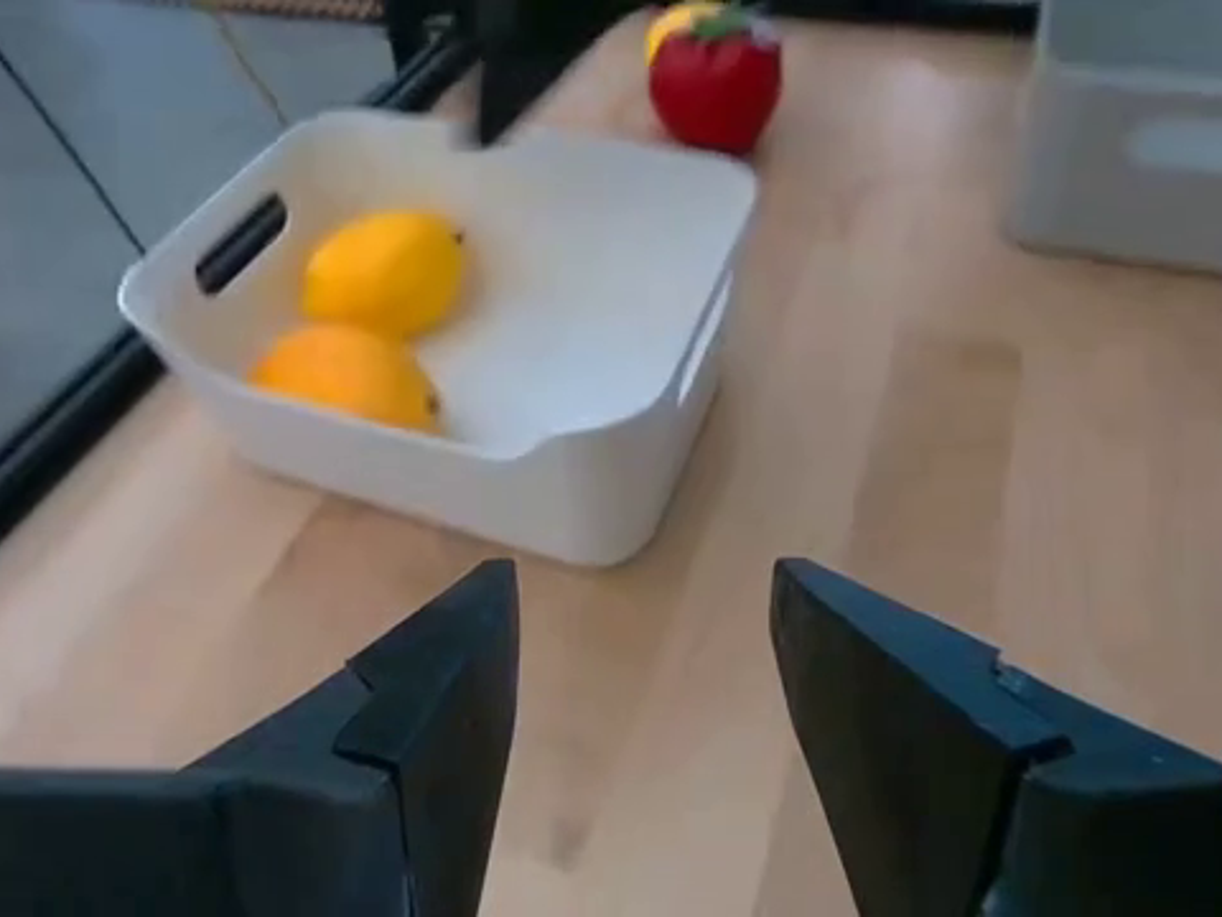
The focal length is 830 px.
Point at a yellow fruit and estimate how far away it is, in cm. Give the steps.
Location: (385, 271)
Edges: (313, 255), (458, 284)
Span in pixels = √((458 − 313)² + (284 − 255)²) = 148 px
Actual span ≈ 6.0 cm
Distance from the camera = focal length × actual span / span in pixels = 830 × 6.0 / 148 = 33.6 cm
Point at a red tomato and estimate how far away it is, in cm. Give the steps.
Location: (719, 62)
Edges: (658, 49), (772, 106)
Span in pixels = √((772 − 658)² + (106 − 49)²) = 127 px
Actual span ≈ 6.5 cm
Distance from the camera = focal length × actual span / span in pixels = 830 × 6.5 / 127 = 42.5 cm
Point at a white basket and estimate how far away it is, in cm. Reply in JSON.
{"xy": [571, 365], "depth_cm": 34.5}
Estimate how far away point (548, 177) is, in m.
0.324
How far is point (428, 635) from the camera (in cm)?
8.2
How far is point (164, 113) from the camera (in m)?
2.370
